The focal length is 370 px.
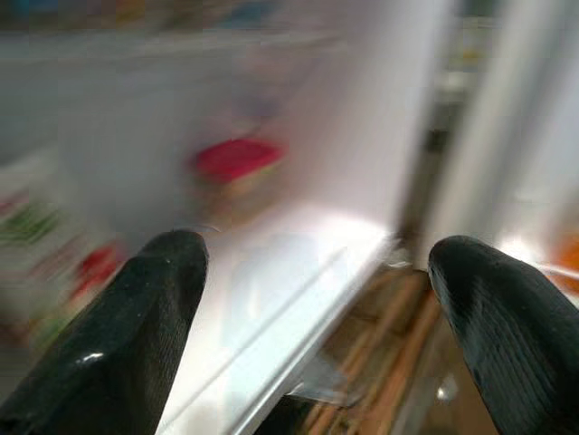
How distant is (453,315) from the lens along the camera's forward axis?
0.087m

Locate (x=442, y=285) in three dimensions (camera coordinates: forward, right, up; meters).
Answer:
(0.093, 0.038, -0.017)

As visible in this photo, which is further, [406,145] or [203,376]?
[406,145]

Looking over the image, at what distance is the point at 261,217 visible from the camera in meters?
0.411

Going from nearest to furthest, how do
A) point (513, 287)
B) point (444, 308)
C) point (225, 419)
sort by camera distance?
point (513, 287) → point (444, 308) → point (225, 419)

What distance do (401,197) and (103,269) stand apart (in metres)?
0.294

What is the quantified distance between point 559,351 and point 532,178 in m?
0.332

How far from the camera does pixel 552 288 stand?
0.069 metres

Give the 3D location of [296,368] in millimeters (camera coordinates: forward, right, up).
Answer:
(270, 3, -110)

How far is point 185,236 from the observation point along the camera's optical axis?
0.090 meters

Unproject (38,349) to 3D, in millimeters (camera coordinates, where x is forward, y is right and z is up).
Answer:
(227, -158, -81)

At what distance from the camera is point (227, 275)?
1.103 feet

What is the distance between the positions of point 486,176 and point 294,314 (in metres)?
0.198

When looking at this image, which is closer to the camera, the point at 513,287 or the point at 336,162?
the point at 513,287

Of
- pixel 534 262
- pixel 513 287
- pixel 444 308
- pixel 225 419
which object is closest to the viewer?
pixel 513 287

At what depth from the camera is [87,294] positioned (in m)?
0.252

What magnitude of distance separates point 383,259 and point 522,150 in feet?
0.552

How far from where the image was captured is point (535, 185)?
1.090 feet

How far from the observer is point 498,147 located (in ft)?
0.949

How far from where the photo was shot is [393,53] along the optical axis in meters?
0.331

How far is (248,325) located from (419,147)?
0.776 ft

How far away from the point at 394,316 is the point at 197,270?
1.043ft
